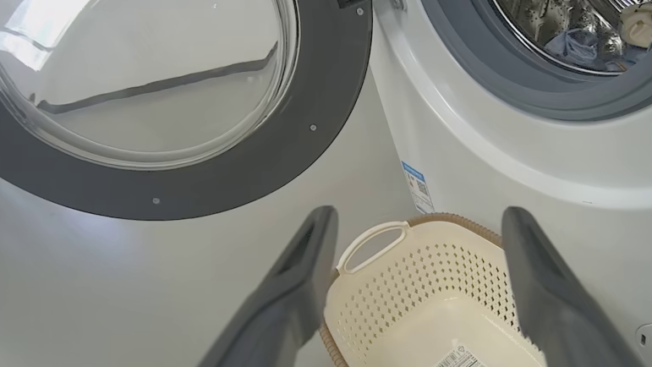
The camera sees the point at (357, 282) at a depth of 53 cm.
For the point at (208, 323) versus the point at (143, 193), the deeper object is the point at (208, 323).
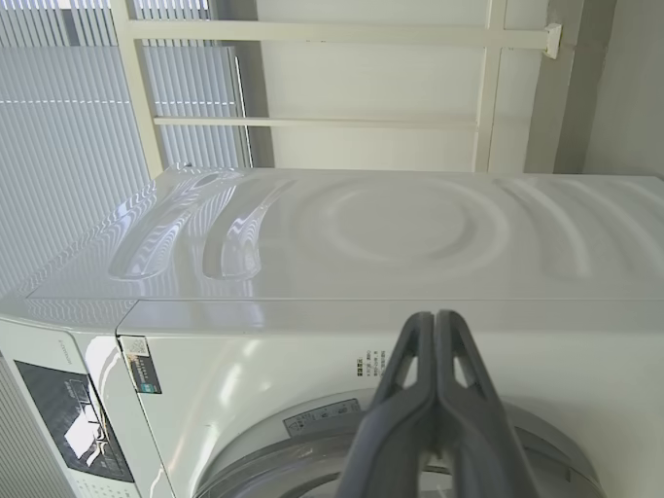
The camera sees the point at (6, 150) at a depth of 124 cm.
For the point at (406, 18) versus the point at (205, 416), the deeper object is the point at (406, 18).
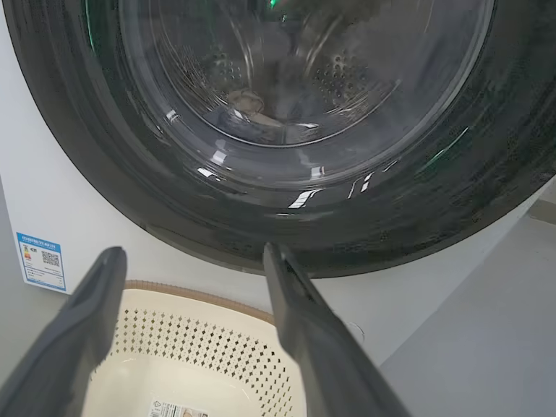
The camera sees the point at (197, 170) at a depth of 35 cm.
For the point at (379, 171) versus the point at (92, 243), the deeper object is the point at (92, 243).
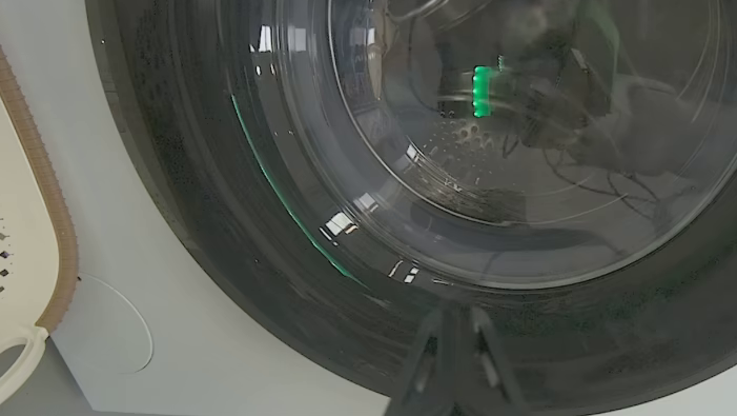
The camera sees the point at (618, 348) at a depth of 30 cm.
